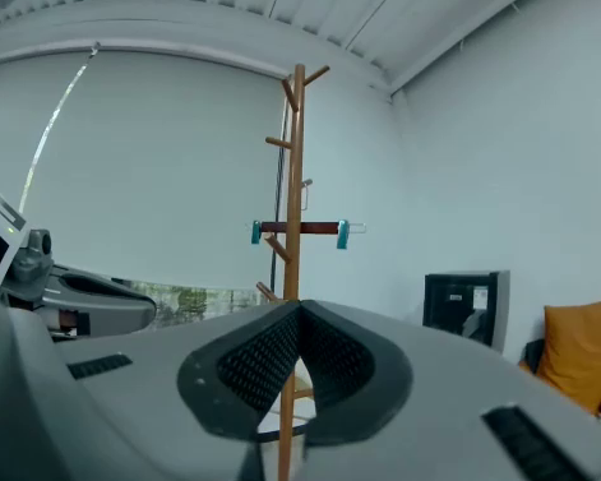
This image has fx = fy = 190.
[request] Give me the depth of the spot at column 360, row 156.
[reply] 1257 millimetres
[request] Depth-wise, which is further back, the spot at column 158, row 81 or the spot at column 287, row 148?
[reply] The spot at column 158, row 81
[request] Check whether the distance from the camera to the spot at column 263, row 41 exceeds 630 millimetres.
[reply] Yes
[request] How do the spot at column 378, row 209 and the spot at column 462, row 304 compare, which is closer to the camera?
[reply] The spot at column 462, row 304
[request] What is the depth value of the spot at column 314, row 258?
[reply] 1057 millimetres
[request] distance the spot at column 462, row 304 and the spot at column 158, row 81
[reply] 2300 millimetres
